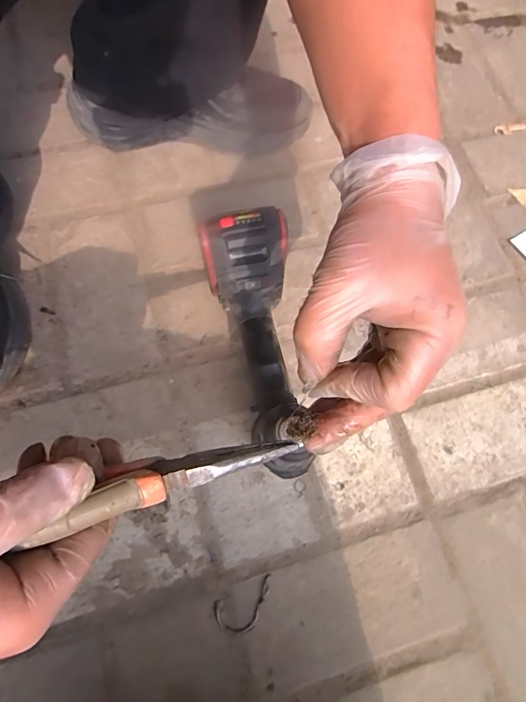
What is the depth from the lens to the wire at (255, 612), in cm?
36.4
